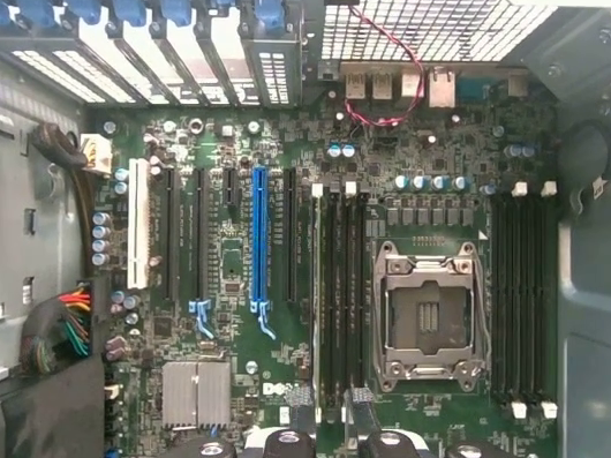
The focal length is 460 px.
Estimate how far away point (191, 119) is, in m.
0.319
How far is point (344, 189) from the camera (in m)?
0.314
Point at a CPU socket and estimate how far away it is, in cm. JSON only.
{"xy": [428, 297], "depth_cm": 31.4}
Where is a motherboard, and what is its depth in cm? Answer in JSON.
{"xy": [289, 249], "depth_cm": 31.4}
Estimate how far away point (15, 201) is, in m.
0.243
